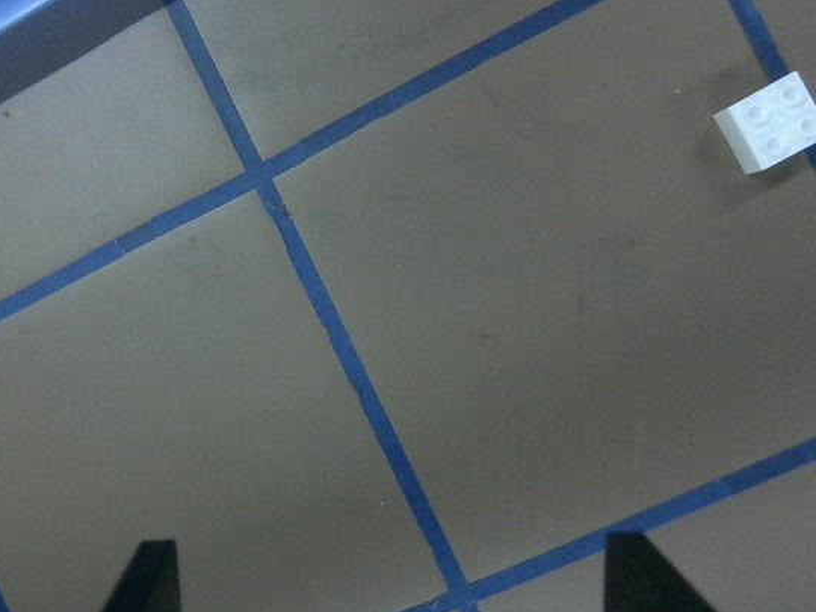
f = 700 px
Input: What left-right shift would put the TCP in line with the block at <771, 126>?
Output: right: 17.9 cm
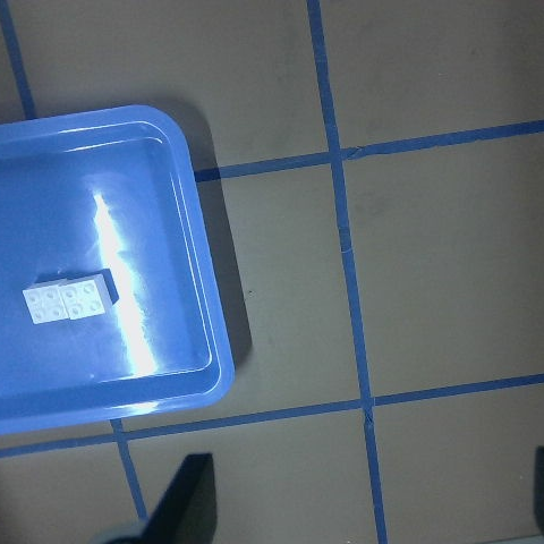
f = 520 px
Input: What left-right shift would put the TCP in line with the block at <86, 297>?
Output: left: 22.6 cm
